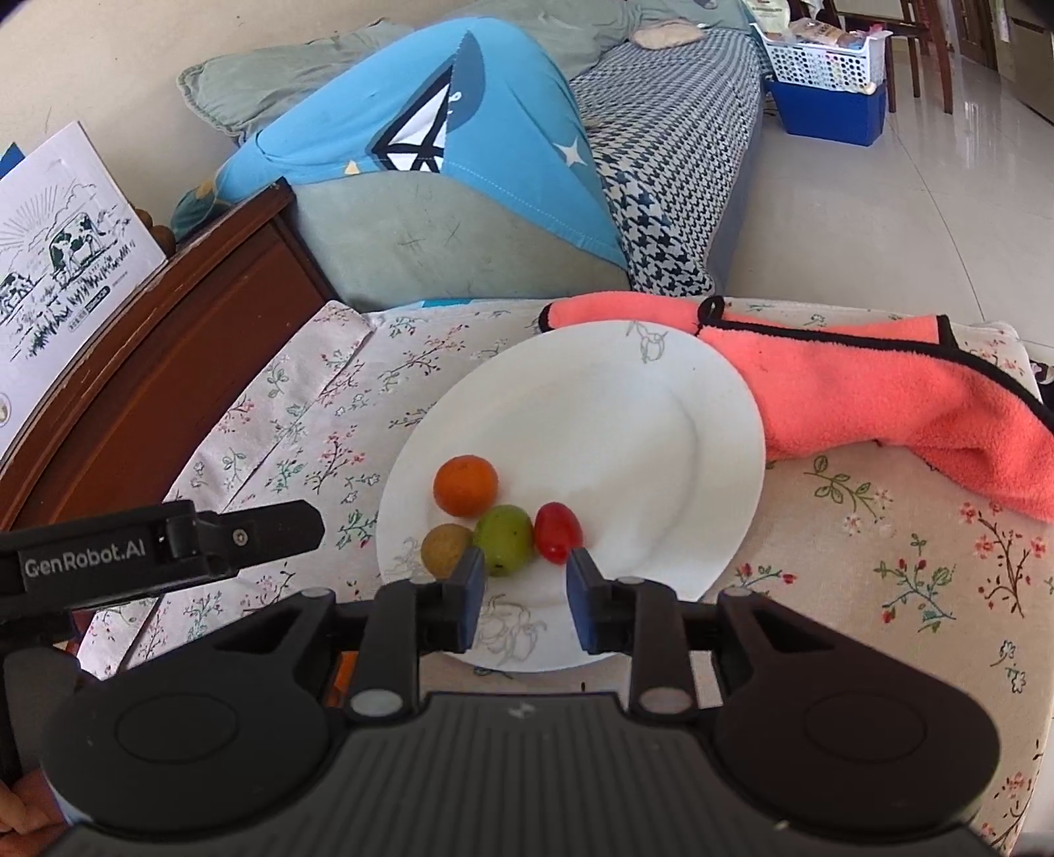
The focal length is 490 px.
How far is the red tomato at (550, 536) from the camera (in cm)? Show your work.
Real span: about 2.3 cm
Endpoints: (537, 550), (575, 514)
Span in the image = sqrt((575 - 537)^2 + (550 - 514)^2) = 52 px
Depth = focal length * real span / span in the image = 490 * 2.3 / 52 = 21.7 cm
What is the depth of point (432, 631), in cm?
9.3
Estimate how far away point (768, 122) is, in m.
1.317
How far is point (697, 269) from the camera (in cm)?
48.1
